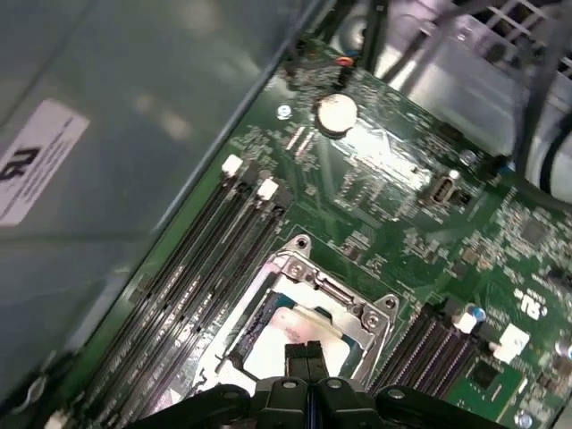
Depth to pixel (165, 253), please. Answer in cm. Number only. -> 18.4
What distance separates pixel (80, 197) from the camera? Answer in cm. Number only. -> 10.0
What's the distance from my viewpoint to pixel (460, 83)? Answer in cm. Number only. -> 20.4
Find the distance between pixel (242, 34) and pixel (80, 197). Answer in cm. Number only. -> 8.2
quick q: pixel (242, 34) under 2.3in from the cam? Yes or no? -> no
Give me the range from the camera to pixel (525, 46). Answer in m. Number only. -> 0.194
